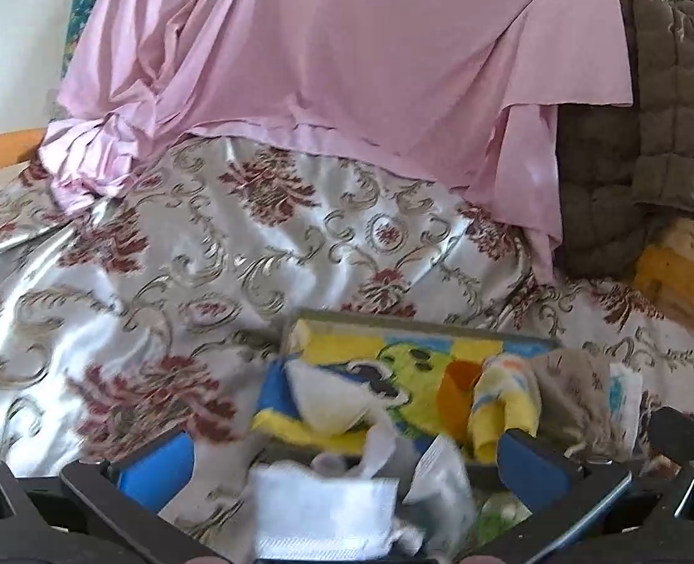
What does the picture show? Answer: Two gripper fingers with blue pads are in front of a box with a bright cartoon-patterned cloth and other soft items, on a shiny floral fabric with a pink cloth draped behind.
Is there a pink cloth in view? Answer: Yes, a pink cloth hangs across the top of the view.
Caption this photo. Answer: A gripper reaches toward a shallow box of cloth items and wrappers on a floral cover.
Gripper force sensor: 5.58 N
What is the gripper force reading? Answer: The gripper force sensor reads 5.58 N.
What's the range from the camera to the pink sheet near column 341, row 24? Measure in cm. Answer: It's about 97.1 cm away.
